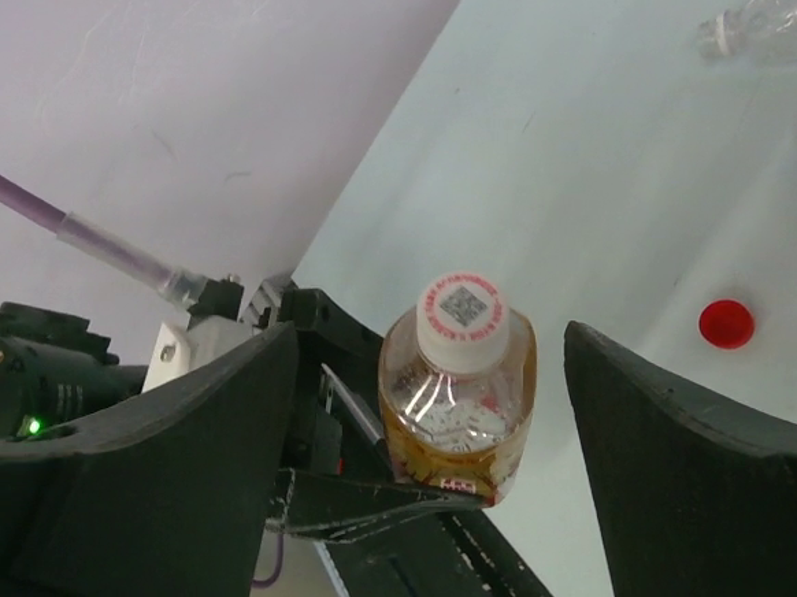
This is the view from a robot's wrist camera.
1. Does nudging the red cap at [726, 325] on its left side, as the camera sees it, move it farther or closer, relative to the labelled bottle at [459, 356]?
farther
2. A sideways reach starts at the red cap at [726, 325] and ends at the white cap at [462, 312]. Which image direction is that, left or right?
left
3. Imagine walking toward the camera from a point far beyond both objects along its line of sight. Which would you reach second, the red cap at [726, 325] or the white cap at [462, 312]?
the white cap
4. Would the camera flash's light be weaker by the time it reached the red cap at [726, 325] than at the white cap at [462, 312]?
yes
